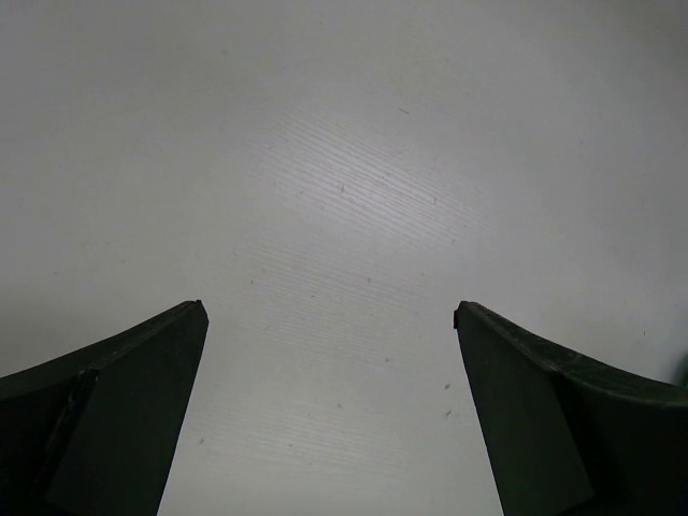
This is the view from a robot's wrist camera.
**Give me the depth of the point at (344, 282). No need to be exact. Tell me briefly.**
35 cm from the camera.

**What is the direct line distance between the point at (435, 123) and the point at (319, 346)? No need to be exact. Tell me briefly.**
Somewhere around 22 cm.

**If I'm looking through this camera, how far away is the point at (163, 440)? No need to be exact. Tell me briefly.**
Depth: 12 cm.

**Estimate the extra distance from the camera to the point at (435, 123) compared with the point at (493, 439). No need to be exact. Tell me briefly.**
Approximately 26 cm.

